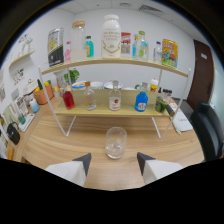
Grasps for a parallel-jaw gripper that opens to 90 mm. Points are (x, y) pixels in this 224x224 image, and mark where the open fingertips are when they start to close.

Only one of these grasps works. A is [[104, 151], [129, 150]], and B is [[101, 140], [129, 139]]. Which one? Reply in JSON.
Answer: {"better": "B", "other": "slips"}

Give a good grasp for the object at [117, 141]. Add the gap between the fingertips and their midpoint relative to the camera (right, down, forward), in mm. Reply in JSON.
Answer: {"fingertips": [[103, 138], [129, 140]], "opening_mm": 81, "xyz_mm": [13, 85, 266]}

